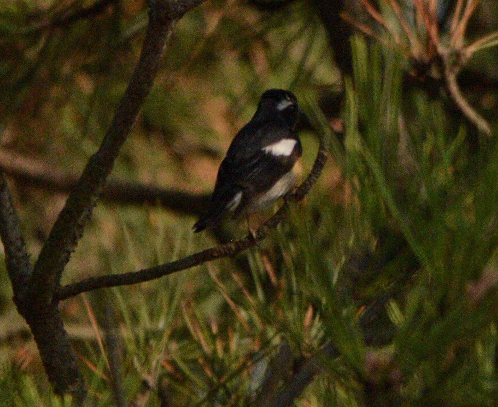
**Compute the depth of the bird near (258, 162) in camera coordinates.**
98 centimeters

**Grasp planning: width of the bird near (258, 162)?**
6 centimeters

